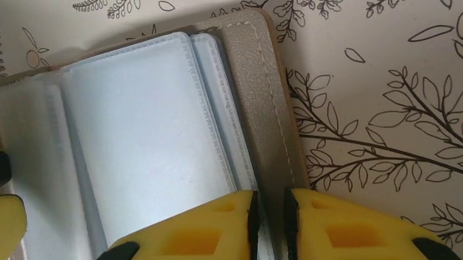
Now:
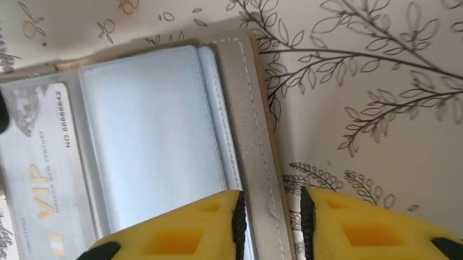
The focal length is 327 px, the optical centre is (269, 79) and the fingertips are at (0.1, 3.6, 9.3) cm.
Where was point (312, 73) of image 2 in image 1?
[364, 170]
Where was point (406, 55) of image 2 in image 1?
out of view
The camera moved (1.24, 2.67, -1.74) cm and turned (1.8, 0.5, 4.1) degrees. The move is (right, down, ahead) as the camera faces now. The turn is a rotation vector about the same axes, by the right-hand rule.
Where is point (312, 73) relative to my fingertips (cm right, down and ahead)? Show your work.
Match in image 1: (364, 170)
Lens distortion: small
Without the rotation = (364, 170) rotated by (-1.8, -0.5, -4.1) degrees = (368, 174)
Shift in y = 174 − 73 = 101 px
Pixels from centre = 174 − 79 = 95 px
Depth = (focal length × move down − pixels from centre × move ahead) ÷ shift = (327 × 2.67 − 95 × (-1.74)) ÷ 101 = (873.09 − (-165.3)) ÷ 101 = 1038.39 ÷ 101 = 10.3 cm
Right of the camera = (x − centre x) × depth ÷ focal length = (312 − 269) × 10.3 ÷ 327 = 1.4 cm
Down from the camera = (y − centre y) × depth ÷ focal length = (73 − 79) × 10.3 ÷ 327 = -0.2 cm
Offset = (right, down, depth) − fingertips = (1.4, -0.2, 10.3) − (0.1, 3.6, 9.3) = (1.3, -3.8, 1.0) cm
Between the fingers? no
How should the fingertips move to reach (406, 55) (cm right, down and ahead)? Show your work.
Match in image 1: out of view, so can't triangulate
Depth by eye ≈ 9.1 cm
Right of the camera = (x − centre x) × depth ÷ focal length = (406 − 269) × 9.1 ÷ 327 = 3.8 cm
Down from the camera = (y − centre y) × depth ÷ focal length = (55 − 79) × 9.1 ÷ 327 = -0.7 cm
Offset = (right, down, depth) − fingertips = (3.8, -0.7, 9.1) − (0.1, 3.6, 9.3) = (3.7, -4.3, -0.2) cm
Between the fingers? no
